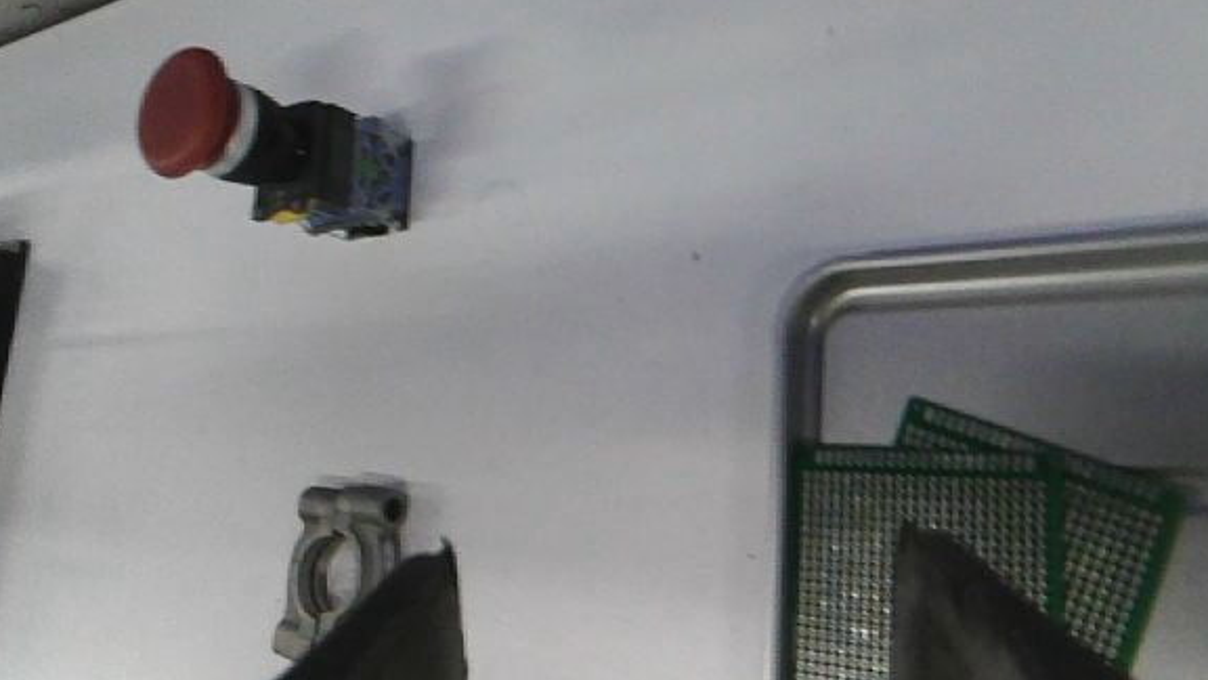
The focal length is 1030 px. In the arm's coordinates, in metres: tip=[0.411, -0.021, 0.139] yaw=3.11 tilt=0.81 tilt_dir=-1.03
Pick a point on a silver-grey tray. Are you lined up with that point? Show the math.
Silver-grey tray: at (1173, 351)
Spot straight below the gripper: (978, 630)
Offset right in the image ≈ 0.045 m
Offset up in the image ≈ 0.052 m
Image right, in the arm's axes = (cos(yaw), sin(yaw)) = (cos(3.11), sin(3.11)) = (-1.000, 0.032)
Image up, in the arm's axes = (-sin(yaw), cos(yaw)) = (-0.032, -1.000)
Move = offset right × image right + offset up × image up = 0.045 × (-1.000, 0.032) + 0.052 × (-0.032, -1.000) = (-0.047, -0.051) m
Goal = tip + move = (0.411, -0.021) + (-0.047, -0.051) = (0.364, -0.072) m
Distance to move = √((-0.047)² + (-0.051)²) = 0.069 m
Lined up (within 0.02 m)? 0.069 ≥ 0.02, so no
